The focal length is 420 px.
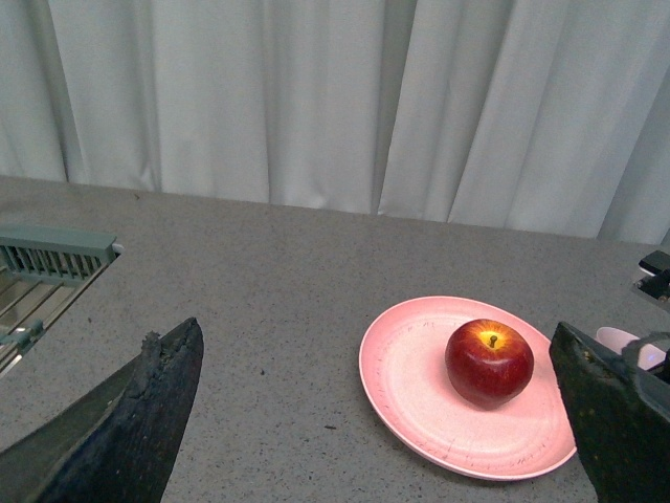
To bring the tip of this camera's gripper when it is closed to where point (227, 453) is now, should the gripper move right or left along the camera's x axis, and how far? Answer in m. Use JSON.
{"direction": "left", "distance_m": 0.105}

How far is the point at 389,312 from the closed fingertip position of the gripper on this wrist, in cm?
39.8

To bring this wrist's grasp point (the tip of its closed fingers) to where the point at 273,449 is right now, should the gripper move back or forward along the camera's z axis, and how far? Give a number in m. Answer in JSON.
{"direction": "forward", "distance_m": 0.273}

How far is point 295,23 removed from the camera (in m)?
0.61

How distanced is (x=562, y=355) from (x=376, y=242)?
23.08 inches

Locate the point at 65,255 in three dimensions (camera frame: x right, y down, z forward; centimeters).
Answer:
(-41.5, -0.5, 63.9)

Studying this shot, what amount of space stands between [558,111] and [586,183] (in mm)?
137

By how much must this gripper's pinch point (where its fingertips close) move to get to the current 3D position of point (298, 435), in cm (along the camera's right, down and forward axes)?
(-4.3, 14.6, 28.5)

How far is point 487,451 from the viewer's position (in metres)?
0.38

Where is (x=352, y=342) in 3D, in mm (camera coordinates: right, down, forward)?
(21, 98, 491)

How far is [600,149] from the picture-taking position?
2.132ft

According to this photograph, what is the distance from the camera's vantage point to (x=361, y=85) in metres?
0.64

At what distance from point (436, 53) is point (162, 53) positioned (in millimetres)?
418

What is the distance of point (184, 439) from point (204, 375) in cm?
7.4

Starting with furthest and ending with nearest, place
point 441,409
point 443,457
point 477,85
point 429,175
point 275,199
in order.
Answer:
point 275,199 > point 429,175 > point 477,85 > point 441,409 > point 443,457

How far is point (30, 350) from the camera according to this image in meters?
0.46

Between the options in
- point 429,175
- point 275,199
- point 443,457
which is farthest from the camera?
point 275,199

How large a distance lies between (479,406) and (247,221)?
1.547 feet

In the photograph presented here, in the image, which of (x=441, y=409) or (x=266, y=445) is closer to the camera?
(x=266, y=445)

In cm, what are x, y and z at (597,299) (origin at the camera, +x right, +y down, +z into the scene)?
(37.6, 5.9, 59.3)

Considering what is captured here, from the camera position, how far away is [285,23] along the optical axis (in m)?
0.61

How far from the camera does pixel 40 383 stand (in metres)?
0.42

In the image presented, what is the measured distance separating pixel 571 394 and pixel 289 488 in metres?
0.32

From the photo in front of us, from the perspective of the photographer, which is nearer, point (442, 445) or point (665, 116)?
point (442, 445)

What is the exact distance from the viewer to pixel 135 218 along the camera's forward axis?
2.305 feet

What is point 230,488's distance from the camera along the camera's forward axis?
13.52 inches

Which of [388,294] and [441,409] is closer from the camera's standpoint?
[441,409]
